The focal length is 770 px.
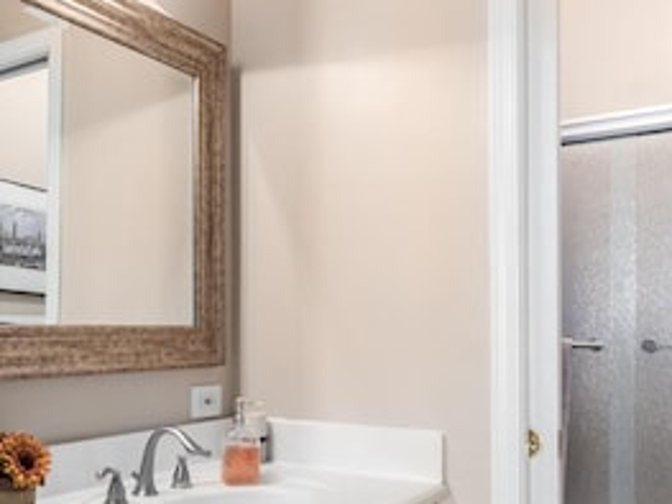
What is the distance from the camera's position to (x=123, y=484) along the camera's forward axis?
1.40 metres

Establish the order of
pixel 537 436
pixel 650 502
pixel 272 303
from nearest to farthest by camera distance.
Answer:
pixel 537 436
pixel 272 303
pixel 650 502

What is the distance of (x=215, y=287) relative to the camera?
178cm

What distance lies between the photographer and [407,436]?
5.39 ft

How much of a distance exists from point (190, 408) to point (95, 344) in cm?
36

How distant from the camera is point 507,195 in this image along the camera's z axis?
1.58 metres

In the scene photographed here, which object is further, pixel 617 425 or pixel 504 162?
pixel 617 425

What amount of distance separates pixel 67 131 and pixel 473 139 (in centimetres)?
81

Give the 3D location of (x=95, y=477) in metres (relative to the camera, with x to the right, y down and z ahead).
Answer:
(-0.46, 0.43, 1.38)

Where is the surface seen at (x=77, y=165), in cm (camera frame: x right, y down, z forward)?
(-51, -17, 147)

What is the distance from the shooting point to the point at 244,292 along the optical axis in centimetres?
187

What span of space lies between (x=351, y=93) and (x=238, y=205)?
38 cm

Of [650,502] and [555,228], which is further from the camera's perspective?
[650,502]

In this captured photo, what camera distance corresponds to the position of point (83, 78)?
1496 millimetres

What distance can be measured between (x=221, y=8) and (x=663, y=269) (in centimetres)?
181

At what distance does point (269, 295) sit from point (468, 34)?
70cm

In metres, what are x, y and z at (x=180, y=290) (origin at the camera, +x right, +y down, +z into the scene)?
(-0.36, 0.09, 1.70)

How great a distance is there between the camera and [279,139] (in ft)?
6.10

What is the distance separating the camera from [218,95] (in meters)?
1.84

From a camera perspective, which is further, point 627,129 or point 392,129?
point 627,129

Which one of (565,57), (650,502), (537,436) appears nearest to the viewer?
(537,436)

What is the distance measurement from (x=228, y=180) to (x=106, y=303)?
52 cm

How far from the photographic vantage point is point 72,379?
55.2 inches
